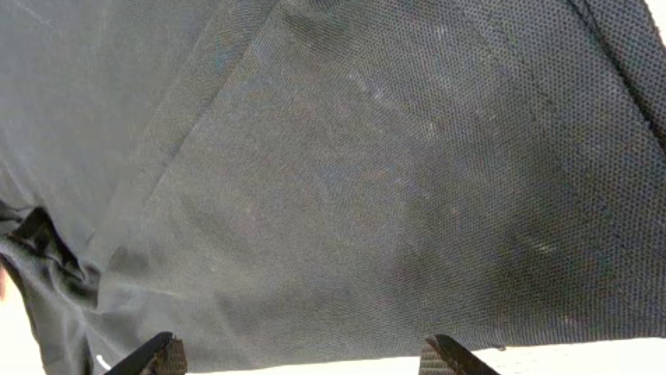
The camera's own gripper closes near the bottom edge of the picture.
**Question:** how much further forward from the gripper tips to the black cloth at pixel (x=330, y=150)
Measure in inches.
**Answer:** 3.2

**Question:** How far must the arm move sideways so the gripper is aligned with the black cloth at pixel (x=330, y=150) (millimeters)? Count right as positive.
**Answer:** 10

